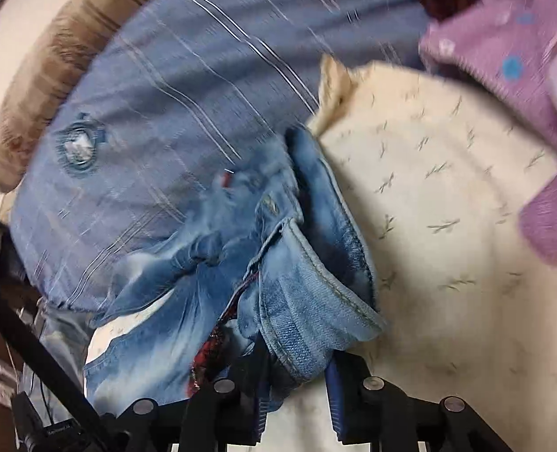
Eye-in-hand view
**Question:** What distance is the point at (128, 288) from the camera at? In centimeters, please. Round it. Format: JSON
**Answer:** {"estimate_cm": 45}

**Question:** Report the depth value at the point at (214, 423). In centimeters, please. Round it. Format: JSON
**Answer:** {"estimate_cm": 6}

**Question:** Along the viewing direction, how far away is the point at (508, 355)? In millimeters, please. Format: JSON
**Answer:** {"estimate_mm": 104}

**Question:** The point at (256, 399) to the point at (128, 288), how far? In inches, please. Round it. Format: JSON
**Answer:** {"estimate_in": 19}

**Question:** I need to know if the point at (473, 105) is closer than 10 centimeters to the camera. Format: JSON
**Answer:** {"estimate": false}

